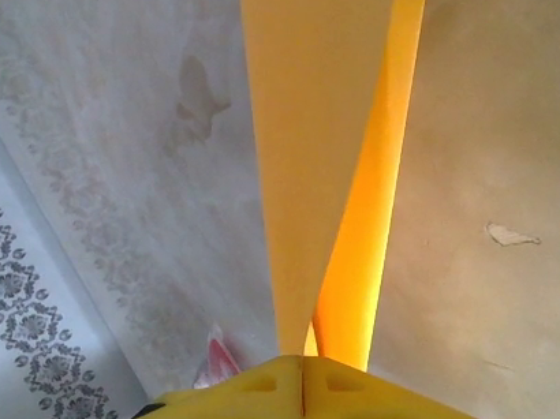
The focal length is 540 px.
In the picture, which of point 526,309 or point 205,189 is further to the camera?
point 205,189

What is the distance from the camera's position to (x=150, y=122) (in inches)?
10.02

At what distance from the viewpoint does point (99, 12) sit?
24.2 cm

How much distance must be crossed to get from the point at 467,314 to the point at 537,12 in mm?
81

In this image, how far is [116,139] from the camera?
0.31m

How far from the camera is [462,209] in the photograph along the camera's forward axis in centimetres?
12.6

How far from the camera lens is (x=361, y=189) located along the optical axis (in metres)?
0.12

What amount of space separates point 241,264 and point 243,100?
0.09m

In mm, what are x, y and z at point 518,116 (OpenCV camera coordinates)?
(47, -18, 103)

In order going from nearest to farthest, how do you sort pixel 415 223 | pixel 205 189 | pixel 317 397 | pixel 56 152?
pixel 317 397, pixel 415 223, pixel 205 189, pixel 56 152

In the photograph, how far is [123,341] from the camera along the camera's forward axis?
0.64m

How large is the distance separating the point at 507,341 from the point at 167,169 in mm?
180

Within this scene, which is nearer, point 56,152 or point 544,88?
point 544,88

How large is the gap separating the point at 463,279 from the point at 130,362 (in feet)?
1.95

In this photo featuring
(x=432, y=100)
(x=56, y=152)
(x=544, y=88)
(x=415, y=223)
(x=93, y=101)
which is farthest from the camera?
(x=56, y=152)

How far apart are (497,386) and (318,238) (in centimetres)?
6.9

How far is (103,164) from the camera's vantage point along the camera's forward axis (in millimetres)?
355

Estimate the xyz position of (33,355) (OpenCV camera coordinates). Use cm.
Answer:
(-30.2, 17.8, 67.3)

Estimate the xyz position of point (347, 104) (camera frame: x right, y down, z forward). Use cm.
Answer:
(1.5, -2.3, 11.7)

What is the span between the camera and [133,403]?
706 mm

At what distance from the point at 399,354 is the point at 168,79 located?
137mm

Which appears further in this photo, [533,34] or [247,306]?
[247,306]

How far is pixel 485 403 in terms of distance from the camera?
0.15 m
